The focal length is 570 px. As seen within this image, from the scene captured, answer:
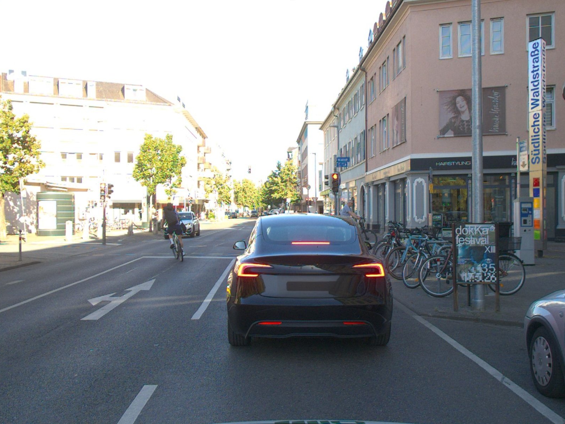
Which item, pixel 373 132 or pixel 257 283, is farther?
pixel 373 132

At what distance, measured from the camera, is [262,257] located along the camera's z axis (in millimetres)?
5790

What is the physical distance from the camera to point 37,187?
42.7 meters

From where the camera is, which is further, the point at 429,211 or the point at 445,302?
the point at 429,211

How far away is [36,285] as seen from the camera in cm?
1261

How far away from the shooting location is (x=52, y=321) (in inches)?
316

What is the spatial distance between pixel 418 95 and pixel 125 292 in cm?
2019

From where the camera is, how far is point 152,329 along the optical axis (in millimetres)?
7407

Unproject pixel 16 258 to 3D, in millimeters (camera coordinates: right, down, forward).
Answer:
(-9250, 1550, 19952)

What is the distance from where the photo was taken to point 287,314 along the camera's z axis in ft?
18.7

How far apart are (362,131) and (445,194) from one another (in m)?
11.9

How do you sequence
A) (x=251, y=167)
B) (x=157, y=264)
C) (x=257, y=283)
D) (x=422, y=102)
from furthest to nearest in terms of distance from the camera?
(x=251, y=167) → (x=422, y=102) → (x=157, y=264) → (x=257, y=283)

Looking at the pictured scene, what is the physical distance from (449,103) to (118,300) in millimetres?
20971

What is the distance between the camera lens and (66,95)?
79.9 m

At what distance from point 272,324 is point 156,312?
3482mm

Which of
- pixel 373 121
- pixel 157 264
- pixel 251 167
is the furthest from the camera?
pixel 251 167

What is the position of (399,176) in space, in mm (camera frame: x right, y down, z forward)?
(6198, -1791, 30106)

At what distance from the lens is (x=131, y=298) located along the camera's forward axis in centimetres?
1005

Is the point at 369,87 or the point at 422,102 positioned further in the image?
the point at 369,87

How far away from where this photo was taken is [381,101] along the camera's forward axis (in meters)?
34.4

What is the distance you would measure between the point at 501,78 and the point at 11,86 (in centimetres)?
7198

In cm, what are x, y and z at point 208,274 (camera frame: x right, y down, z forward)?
(-176, 142, 1359)

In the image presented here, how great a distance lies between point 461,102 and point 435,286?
57.3ft
